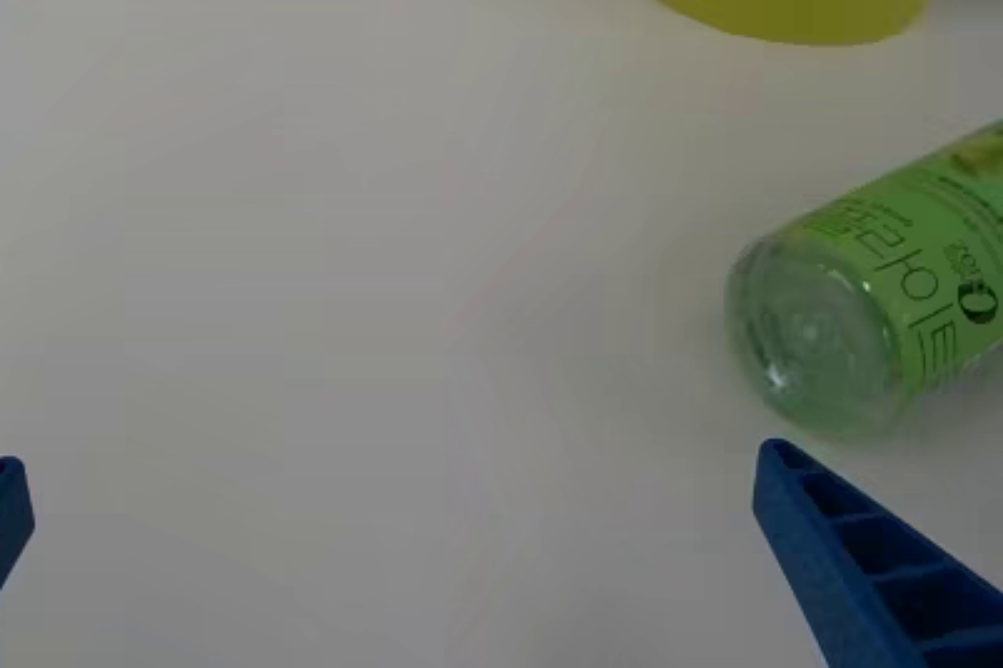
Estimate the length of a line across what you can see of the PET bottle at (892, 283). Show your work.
Real size ≈ 6.1 cm
Edge pixels: (847, 192), (942, 382)
Size in the image = √((942 - 847)² + (382 - 192)²) = 212 px
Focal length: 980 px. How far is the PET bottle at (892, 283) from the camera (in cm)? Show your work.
Distance from the camera = focal length · real size / size in the image = 980 · 6.1 / 212 = 28.2 cm
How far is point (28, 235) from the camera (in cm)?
37.2
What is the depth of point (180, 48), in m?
0.49
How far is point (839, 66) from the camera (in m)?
0.48
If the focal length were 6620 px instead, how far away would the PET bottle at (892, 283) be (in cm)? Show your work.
Distance from the camera = focal length · real size / size in the image = 6620 · 6.1 / 212 = 190.5 cm
